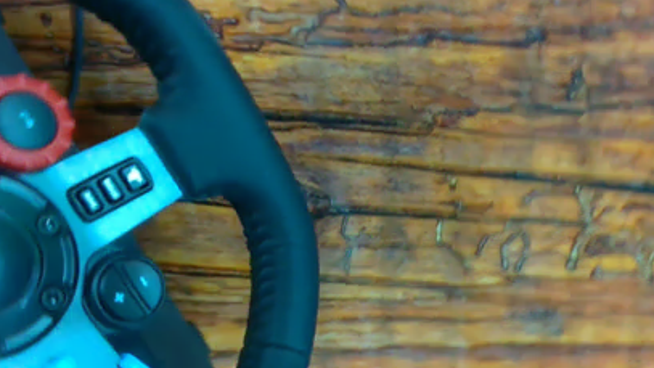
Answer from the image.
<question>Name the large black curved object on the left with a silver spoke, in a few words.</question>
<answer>A steering wheel</answer>
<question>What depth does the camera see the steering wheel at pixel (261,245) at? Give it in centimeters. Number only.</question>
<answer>33.4</answer>
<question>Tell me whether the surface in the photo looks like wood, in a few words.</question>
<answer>Yes, it looks like wood.</answer>
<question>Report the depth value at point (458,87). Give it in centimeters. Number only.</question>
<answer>41.5</answer>
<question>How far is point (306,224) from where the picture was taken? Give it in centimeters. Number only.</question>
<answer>33.9</answer>
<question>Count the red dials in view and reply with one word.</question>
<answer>One</answer>
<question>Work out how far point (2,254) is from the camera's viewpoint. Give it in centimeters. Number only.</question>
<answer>27.7</answer>
